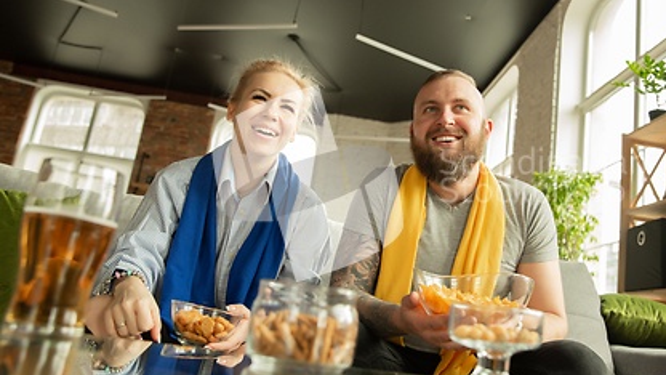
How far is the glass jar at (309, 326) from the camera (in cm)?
57.3
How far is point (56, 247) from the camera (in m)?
0.53
